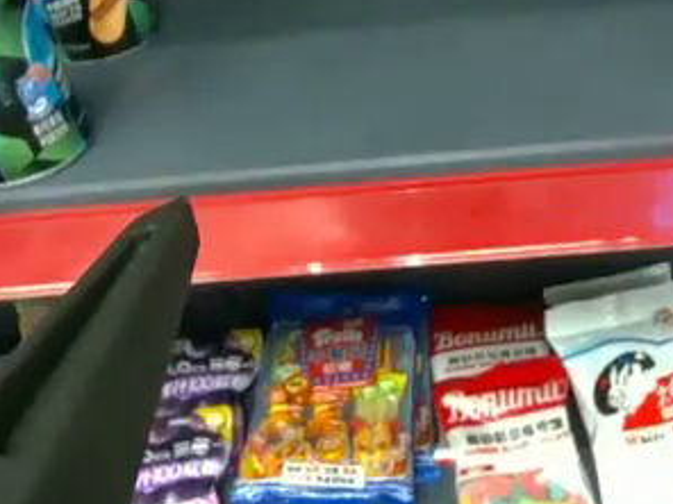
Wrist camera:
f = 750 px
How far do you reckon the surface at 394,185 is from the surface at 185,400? Approximately 50.4 cm
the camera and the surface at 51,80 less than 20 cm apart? No
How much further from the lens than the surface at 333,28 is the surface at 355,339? Approximately 30.3 cm
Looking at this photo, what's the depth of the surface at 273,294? Approximately 82.6 cm
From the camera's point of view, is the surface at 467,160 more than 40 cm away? No
